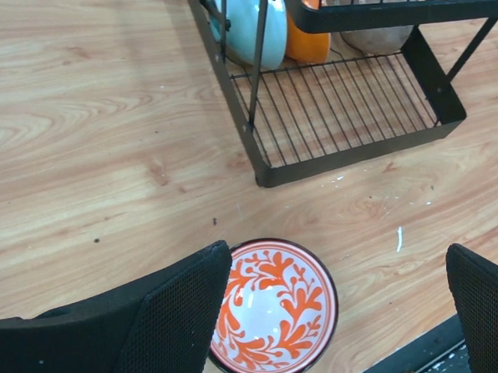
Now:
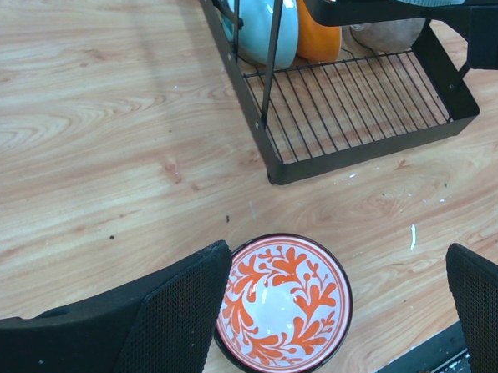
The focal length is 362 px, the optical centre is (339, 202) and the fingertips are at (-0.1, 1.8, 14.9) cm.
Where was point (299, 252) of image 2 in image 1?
[286, 256]
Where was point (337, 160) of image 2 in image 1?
[325, 163]
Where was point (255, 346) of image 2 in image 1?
[241, 350]
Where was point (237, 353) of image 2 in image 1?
[223, 358]
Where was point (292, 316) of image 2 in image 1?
[279, 320]
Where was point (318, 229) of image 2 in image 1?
[305, 232]
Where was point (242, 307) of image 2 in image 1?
[229, 311]
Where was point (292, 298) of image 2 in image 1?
[278, 301]
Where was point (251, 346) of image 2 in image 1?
[237, 350]
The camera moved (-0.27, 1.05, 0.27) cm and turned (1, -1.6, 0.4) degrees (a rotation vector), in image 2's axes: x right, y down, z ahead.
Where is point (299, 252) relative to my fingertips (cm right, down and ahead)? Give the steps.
In image 1: (286, 256)
Lens distortion: small
Without the rotation = (286, 256) rotated by (-1, 1.6, -0.4) degrees = (297, 263)
Disparity in y = 263 − 252 = 11 px
Pixels from centre = 263 − 202 = 61 px
Depth = (focal length × move down − pixels from centre × move ahead) ÷ disparity = (362 × 1.05 − 61 × 0.27) ÷ 11 = (380.1 − 16.47) ÷ 11 = 363.63 ÷ 11 = 33.1 cm
Right of the camera = (x − centre x) × depth ÷ focal length = (299 − 339) × 33.1 ÷ 362 = -3.7 cm
Down from the camera = (y − centre y) × depth ÷ focal length = (252 − 202) × 33.1 ÷ 362 = 4.6 cm
From the fingertips = (right, down, depth) − fingertips = (-3.7, 4.6, 33.1) − (-0.1, 1.8, 14.9) = (-3.6, 2.8, 18.2) cm
Between the fingers? no
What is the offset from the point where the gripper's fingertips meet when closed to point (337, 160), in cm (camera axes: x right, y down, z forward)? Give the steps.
In image 1: (325, 163)
Lens distortion: small
Without the rotation = (325, 163) rotated by (-1, 1.6, -0.4) degrees = (335, 169)
Disparity in y = 169 − 160 = 9 px, too small to triangulate
Depth by eye ≈ 41.0 cm
Right of the camera = (x − centre x) × depth ÷ focal length = (337 − 339) × 41.0 ÷ 362 = -0.2 cm
Down from the camera = (y − centre y) × depth ÷ focal length = (160 − 202) × 41.0 ÷ 362 = -4.8 cm
From the fingertips = (right, down, depth) − fingertips = (-0.2, -4.8, 41.0) − (-0.1, 1.8, 14.9) = (-0.1, -6.6, 26.1) cm
Between the fingers? no
